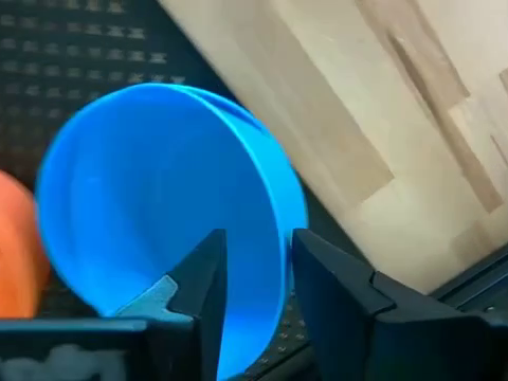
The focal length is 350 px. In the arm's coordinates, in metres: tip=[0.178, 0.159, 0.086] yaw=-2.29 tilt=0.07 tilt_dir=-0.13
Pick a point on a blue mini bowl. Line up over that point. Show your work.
Blue mini bowl: at (151, 191)
Spot straight below the gripper: (260, 171)
Gap right in the image ≈ -0.049 m
Gap up in the image ≈ 0.005 m, ignoring height (the point only appears below the landing spot because of the viewpoint)
Image right, in the arm's axes = (cos(yaw), sin(yaw)) = (cos(-2.29), sin(-2.29)) = (-0.659, -0.752)
Image up, in the arm's axes = (-sin(yaw), cos(yaw)) = (0.752, -0.659)
Move = gap right * image right + gap up * image up = -0.049 * (-0.659, -0.752) + 0.005 * (0.752, -0.659) = (0.036, 0.034) m
New position = tip + move = (0.178, 0.159) + (0.036, 0.034) = (0.214, 0.193) m
Distance to move = sqrt(0.036^2 + 0.034^2) = 0.050 m
Lined up before moving (within 0.02 m)? 0.050 >= 0.02, so no
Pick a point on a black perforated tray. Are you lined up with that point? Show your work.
Black perforated tray: at (25, 53)
Spot straight below the gripper: (260, 171)
Gap right in the image ≈ -0.127 m
Gap up in the image ≈ 0.065 m
Image right, in the arm's axes = (cos(yaw), sin(yaw)) = (cos(-2.29), sin(-2.29)) = (-0.659, -0.752)
Image up, in the arm's axes = (-sin(yaw), cos(yaw)) = (0.752, -0.659)
Move = gap right * image right + gap up * image up = -0.127 * (-0.659, -0.752) + 0.065 * (0.752, -0.659) = (0.133, 0.053) m
New position = tip + move = (0.178, 0.159) + (0.133, 0.053) = (0.311, 0.212) m
Distance to move = sqrt(0.133^2 + 0.053^2) = 0.143 m
Lined up (within 0.02 m)? 0.143 >= 0.02, so no
